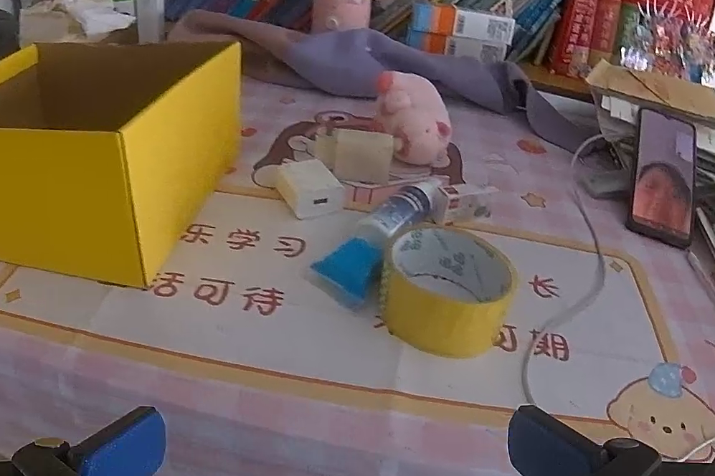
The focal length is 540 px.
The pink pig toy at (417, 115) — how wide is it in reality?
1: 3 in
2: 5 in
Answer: 1
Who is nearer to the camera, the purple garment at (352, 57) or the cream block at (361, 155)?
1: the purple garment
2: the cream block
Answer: 2
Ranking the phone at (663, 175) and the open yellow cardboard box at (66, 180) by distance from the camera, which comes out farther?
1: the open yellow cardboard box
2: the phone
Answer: 2
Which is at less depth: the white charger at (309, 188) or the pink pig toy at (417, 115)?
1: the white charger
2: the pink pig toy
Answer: 1
